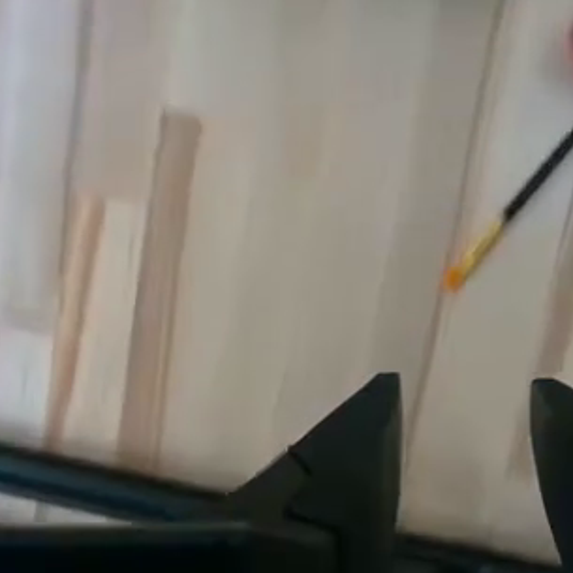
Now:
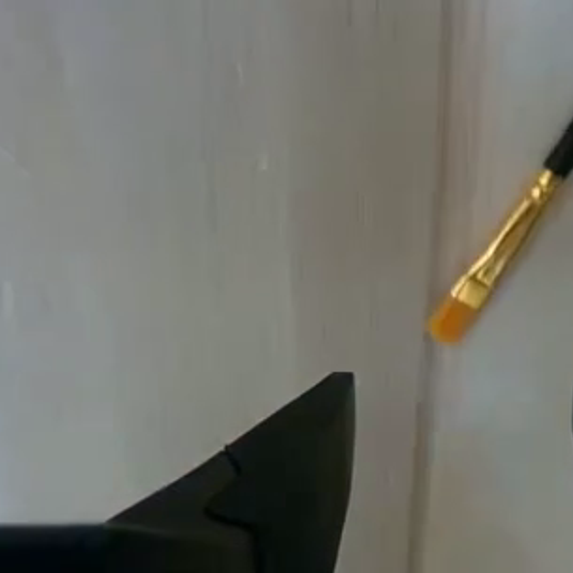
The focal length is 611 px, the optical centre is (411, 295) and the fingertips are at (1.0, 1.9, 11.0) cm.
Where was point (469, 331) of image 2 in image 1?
[460, 288]
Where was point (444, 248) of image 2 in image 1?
[456, 239]
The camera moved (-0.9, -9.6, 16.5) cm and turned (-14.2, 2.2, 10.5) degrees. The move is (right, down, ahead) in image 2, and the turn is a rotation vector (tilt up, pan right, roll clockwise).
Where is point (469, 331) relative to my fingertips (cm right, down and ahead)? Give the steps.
Same point in image 1: (460, 288)
Lens distortion: small
Corrected for the turn = (460, 288) rotated by (14.2, -2.2, -10.5) degrees = (421, 127)
Parallax in y = 127 − 331 = -204 px
Pixels from centre = 127 − 295 = -168 px
Depth = (focal length × move down − pixels from centre × move ahead) / parallax = (611 × (-9.6) − (-168) × 16.5) / (-204) = (-5865.6 − (-2772)) / (-204) = -3093.6 / (-204) = 15.2 cm
Right of the camera = (x − centre x) × depth / focal length = (469 − 411) × 15.2 / 611 = 1.4 cm
Down from the camera = (y − centre y) × depth / focal length = (331 − 295) × 15.2 / 611 = 0.9 cm
Offset = (right, down, depth) − fingertips = (1.4, 0.9, 15.2) − (1.0, 1.9, 11.0) = (0.4, -1.0, 4.2) cm
Between the fingers? no
